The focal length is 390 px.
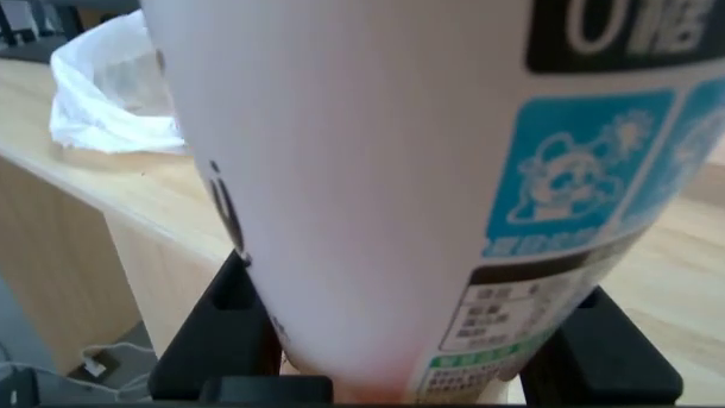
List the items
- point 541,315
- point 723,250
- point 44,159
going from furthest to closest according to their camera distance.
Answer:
1. point 44,159
2. point 723,250
3. point 541,315

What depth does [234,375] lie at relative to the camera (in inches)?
2.67

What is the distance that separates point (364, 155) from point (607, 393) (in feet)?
0.198

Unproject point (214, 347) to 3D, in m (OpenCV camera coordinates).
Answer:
(-0.028, 0.027, 0.073)

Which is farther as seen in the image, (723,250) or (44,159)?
(44,159)

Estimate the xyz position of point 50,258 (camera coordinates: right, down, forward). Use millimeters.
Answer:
(-890, 156, 1107)

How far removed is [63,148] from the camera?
49.5 cm

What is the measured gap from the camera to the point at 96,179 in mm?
436

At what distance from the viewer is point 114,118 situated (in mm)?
488

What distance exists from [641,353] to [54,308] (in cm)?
148.7

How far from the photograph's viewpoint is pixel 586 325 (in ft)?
0.254

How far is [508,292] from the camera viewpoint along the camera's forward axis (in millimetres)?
54

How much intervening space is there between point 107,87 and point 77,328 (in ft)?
3.400

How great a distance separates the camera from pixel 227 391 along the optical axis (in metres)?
0.062

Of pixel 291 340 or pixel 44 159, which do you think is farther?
pixel 44 159

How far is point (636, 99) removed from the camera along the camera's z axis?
0.124 ft

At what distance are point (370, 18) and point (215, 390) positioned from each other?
0.196ft

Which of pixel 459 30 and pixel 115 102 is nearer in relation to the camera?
pixel 459 30

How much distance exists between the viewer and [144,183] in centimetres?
42.8

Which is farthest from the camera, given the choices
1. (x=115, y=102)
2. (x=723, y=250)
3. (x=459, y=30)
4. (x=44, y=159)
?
(x=115, y=102)

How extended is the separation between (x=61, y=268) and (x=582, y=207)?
1.434 m

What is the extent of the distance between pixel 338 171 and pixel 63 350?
5.189ft

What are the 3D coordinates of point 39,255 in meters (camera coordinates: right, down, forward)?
(-0.900, 0.143, 1.081)
